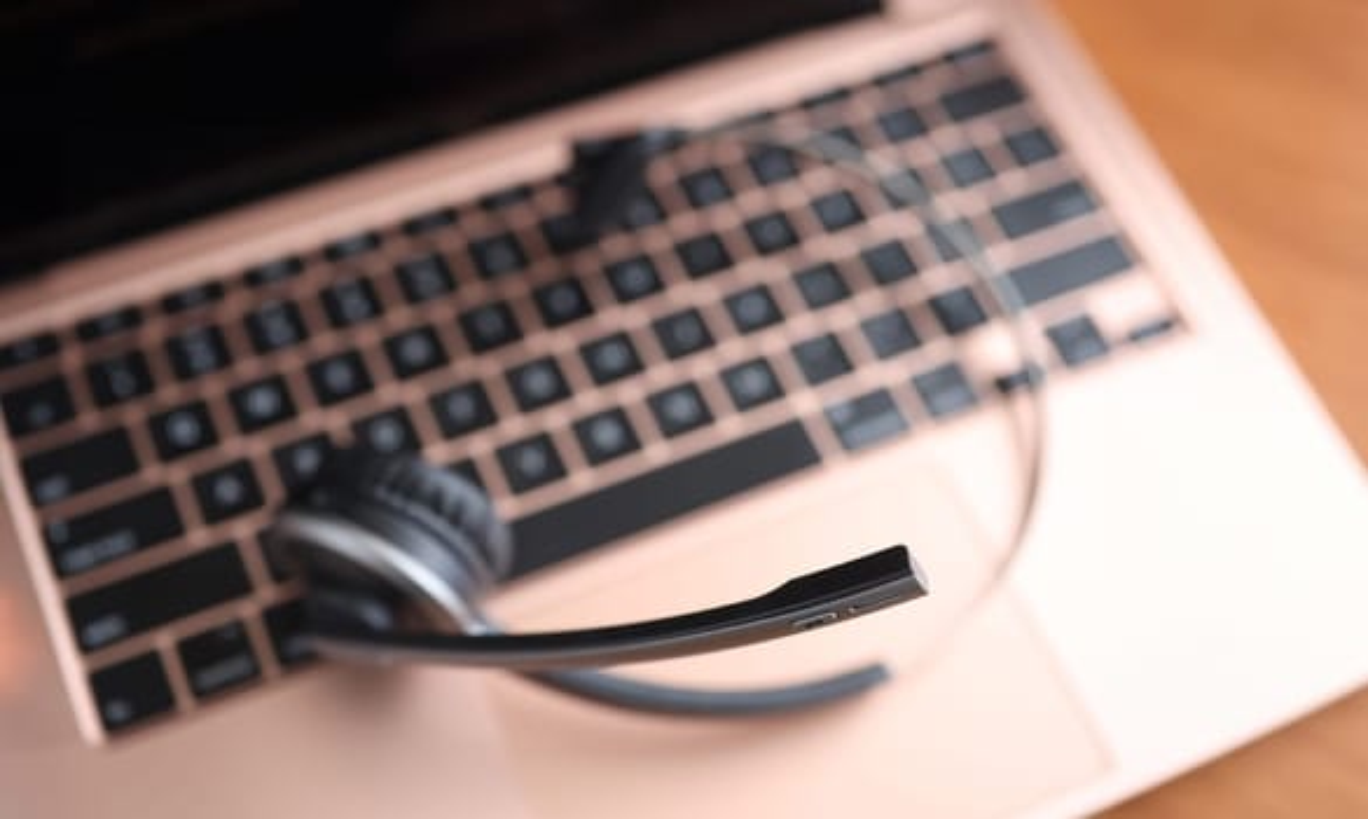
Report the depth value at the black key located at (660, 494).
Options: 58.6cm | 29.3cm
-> 58.6cm
